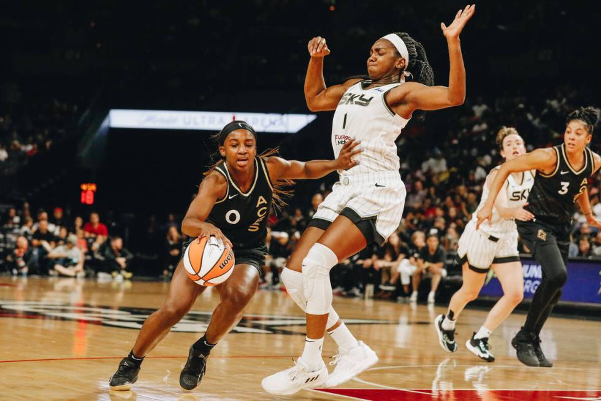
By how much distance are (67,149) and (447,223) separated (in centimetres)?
1198

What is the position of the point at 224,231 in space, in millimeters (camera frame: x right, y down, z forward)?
(-484, 196, 5355)

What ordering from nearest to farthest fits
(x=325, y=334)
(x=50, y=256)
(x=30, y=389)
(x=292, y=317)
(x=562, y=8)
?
(x=30, y=389)
(x=325, y=334)
(x=292, y=317)
(x=50, y=256)
(x=562, y=8)

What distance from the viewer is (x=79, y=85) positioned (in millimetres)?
27109

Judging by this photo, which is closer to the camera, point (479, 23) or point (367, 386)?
point (367, 386)

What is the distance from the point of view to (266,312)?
11.2m

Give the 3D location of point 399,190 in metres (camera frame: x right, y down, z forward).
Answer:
(0.62, -0.07, 5.23)

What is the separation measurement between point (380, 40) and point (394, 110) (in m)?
0.51

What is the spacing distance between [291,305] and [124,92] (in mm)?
13455

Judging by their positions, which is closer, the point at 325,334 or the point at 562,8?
the point at 325,334

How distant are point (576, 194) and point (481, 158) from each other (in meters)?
11.4

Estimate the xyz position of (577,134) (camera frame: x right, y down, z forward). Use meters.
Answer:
(2.33, -0.56, 7.05)

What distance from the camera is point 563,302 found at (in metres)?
13.5

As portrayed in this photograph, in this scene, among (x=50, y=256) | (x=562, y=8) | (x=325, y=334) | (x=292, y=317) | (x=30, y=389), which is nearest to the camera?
(x=30, y=389)

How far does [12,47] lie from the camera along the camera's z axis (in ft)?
92.7

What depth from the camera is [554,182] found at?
7.21 metres

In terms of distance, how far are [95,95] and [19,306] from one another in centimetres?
1450

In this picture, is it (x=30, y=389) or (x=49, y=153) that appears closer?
(x=30, y=389)

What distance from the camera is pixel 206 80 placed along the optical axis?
952 inches

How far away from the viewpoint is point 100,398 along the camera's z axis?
15.4ft

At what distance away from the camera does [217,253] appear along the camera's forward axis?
4812 millimetres

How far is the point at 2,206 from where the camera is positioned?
70.1ft

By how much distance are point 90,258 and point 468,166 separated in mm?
8643
